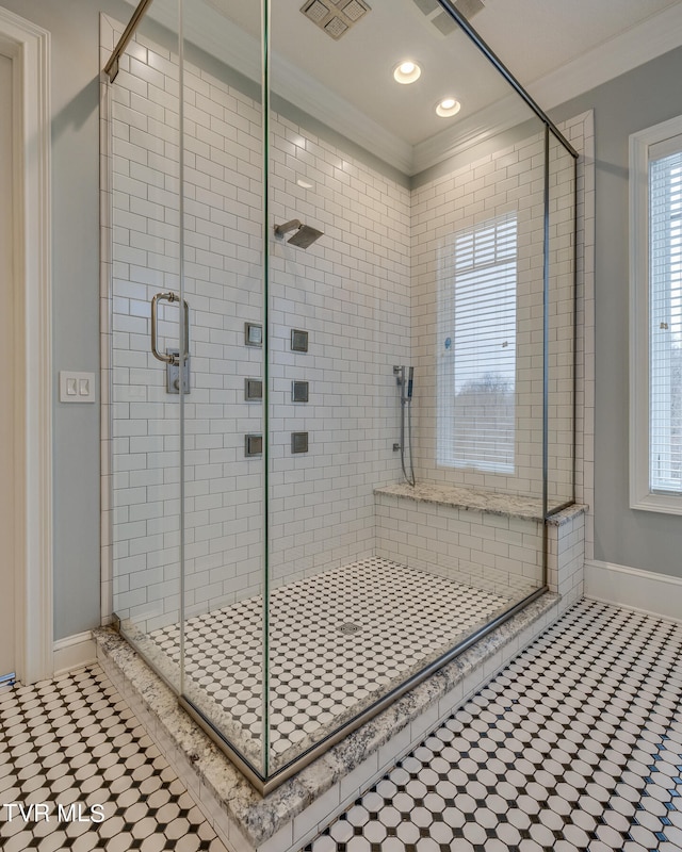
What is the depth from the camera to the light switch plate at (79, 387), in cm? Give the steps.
Edge pixels: (58, 386), (95, 386)
Physical size across the line of sight ≈ 14.0 cm
Apparent size = 95 - 58 = 37 px
Focal length ≈ 420 px
Depth = focal length * physical size / apparent size = 420 * 14.0 / 37 = 158.9 cm
